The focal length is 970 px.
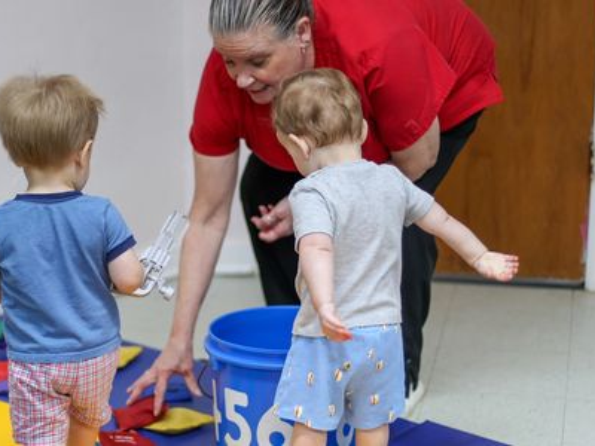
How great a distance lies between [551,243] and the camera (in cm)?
330

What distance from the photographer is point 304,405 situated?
1580mm

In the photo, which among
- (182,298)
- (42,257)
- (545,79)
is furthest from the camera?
(545,79)

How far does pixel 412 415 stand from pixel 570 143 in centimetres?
135

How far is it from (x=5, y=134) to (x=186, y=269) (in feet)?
2.28

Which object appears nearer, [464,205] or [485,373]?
[485,373]

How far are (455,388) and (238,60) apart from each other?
3.57 ft

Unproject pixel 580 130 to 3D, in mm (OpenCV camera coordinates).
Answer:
(927, -304, 3186)

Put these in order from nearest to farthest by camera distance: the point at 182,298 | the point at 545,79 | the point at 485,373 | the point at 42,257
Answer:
1. the point at 42,257
2. the point at 182,298
3. the point at 485,373
4. the point at 545,79

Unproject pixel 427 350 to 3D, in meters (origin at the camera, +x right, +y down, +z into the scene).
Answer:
(0.36, 0.36, 2.71)

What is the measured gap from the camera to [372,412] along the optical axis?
5.36 feet

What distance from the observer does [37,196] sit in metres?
1.54

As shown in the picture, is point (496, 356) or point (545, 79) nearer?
point (496, 356)

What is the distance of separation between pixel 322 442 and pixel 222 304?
5.18 feet

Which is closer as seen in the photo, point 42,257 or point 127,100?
point 42,257

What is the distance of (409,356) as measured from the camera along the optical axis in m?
2.25

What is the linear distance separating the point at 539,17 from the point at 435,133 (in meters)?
1.34

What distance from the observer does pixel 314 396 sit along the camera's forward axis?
62.1 inches

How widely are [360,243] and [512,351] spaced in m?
1.30

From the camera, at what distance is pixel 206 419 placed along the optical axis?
210 centimetres

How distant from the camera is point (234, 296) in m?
3.26

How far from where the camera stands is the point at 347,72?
6.13 ft

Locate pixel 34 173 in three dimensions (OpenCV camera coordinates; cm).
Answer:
(-42, -8, 156)
